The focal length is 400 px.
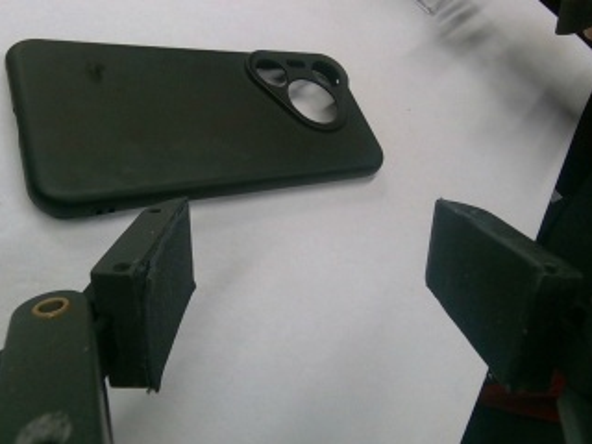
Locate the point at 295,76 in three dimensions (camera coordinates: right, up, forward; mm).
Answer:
(-1, 76, 210)

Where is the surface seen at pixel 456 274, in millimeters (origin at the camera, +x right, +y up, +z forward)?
(37, -12, 97)

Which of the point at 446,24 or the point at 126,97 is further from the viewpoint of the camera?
the point at 446,24

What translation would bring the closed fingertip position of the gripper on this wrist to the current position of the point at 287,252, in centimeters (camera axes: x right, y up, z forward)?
(-0.6, -1.1, 6.1)

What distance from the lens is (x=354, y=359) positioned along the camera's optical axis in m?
0.165

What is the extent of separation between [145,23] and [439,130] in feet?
0.622

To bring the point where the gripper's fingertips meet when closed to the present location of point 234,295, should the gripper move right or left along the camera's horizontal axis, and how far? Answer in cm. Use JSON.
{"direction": "left", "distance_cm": 2.7}

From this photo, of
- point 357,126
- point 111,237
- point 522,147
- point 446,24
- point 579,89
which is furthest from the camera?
point 579,89

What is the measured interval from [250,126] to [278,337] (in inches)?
3.64

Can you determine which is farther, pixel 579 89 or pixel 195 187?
pixel 579 89

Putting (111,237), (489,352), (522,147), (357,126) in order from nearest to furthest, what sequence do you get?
(489,352)
(111,237)
(357,126)
(522,147)

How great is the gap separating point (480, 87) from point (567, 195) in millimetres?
104

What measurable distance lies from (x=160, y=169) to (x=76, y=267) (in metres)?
0.046

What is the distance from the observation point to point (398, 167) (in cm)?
23.4

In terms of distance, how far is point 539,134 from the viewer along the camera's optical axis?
0.334 m

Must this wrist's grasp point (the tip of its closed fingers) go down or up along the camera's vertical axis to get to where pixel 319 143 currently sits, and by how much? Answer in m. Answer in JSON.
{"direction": "up", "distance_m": 0.040}

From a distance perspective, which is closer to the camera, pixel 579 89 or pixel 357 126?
pixel 357 126

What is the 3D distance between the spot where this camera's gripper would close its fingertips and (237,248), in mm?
58

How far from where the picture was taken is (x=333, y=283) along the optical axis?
0.177m

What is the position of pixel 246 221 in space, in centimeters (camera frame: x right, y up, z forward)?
(-2.1, 0.0, 17.1)

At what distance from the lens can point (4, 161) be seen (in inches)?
5.33

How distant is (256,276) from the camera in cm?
16.1

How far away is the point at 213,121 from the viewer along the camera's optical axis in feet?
0.566

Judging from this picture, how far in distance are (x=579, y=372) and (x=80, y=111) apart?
16.4cm

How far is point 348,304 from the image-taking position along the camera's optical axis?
17.5cm

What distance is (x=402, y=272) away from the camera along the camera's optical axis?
19.8cm

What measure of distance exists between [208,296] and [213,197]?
43 millimetres
